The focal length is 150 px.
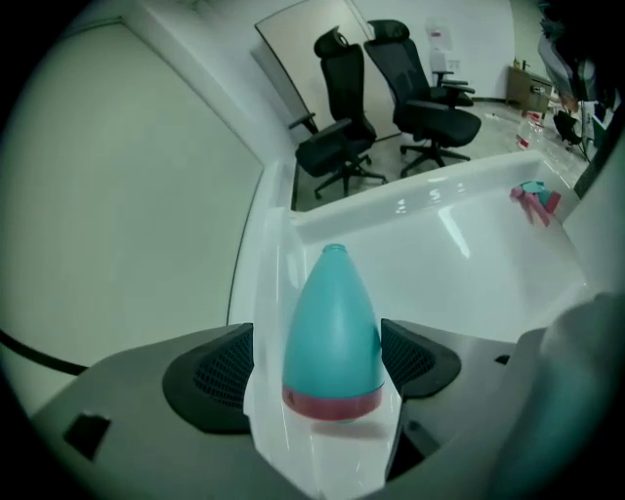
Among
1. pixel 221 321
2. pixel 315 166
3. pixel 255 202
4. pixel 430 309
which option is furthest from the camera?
pixel 255 202

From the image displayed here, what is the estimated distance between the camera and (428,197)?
0.160 meters

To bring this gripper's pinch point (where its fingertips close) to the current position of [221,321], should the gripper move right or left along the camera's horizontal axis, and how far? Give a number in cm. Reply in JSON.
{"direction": "left", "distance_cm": 56.1}

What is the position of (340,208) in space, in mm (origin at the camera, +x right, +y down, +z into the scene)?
(30, -52, 184)

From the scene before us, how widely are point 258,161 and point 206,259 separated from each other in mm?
1183

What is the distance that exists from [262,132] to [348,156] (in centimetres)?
101.2

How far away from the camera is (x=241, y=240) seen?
3.331ft

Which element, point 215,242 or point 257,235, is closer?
point 215,242

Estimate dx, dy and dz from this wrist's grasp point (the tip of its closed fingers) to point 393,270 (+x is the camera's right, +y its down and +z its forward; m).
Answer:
(0.083, -0.027, 0.056)

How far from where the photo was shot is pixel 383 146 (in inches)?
55.47

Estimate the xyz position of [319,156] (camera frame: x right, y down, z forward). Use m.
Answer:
(0.018, -0.624, 0.902)

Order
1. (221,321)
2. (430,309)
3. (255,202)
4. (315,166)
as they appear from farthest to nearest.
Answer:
1. (255,202)
2. (315,166)
3. (221,321)
4. (430,309)

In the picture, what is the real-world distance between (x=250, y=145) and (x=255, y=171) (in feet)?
0.982

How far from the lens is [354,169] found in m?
1.213

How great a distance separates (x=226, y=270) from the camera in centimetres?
84.1

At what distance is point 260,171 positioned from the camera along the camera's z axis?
1384mm

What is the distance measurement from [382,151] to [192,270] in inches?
77.18

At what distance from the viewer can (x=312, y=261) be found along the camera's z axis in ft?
0.678

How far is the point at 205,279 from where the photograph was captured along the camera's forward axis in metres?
0.701

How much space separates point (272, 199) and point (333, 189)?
1.941 ft

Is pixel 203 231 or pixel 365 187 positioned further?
pixel 365 187

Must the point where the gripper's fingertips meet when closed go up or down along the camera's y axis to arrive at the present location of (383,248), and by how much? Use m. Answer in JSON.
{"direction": "up", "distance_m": 0.054}

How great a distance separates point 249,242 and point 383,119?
1.933 meters

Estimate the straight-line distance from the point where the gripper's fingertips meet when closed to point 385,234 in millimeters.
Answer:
130

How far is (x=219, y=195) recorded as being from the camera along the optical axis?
2.904ft

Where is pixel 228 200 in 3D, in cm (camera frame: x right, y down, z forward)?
(-64.5, -35.3, 95.1)

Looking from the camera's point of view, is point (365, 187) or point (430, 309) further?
point (365, 187)
